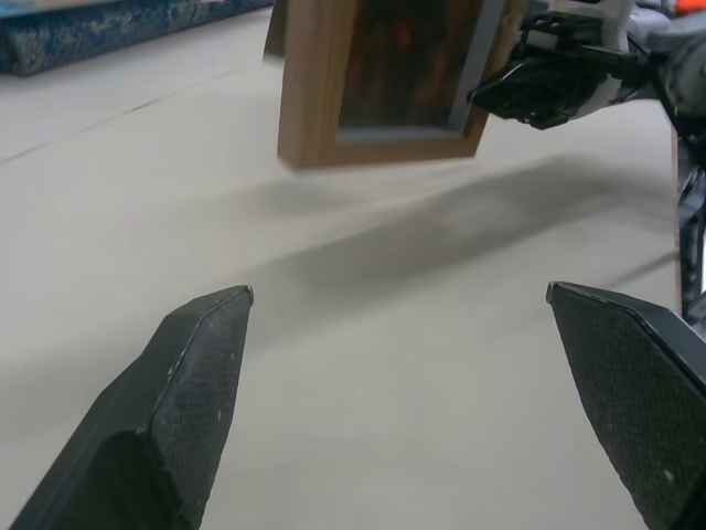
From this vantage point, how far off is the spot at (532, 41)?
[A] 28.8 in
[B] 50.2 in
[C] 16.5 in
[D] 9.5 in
D
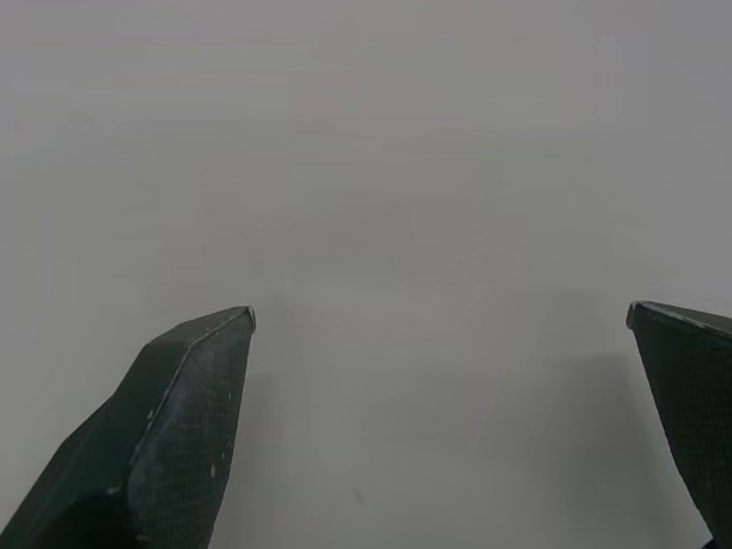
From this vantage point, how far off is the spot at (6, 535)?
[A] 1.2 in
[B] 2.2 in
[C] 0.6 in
B
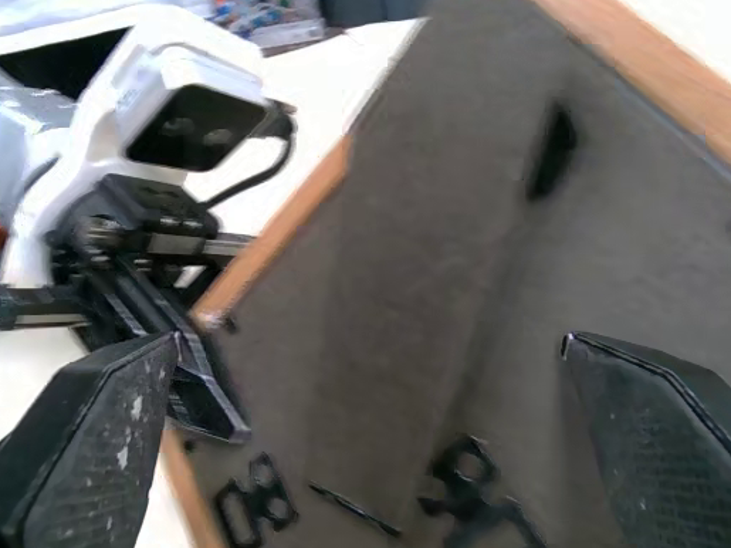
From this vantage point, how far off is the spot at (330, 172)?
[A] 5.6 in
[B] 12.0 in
A
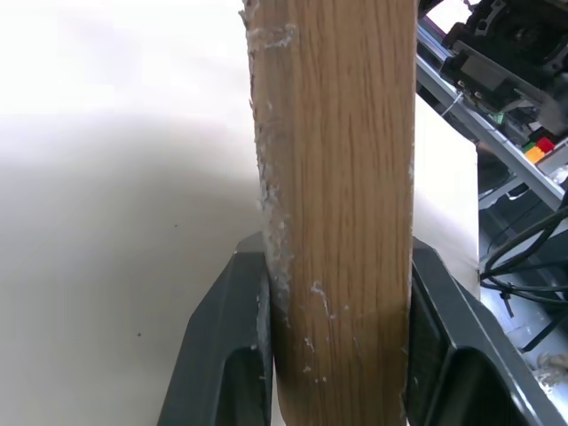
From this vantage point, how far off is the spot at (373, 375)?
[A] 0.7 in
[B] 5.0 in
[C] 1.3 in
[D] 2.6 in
D
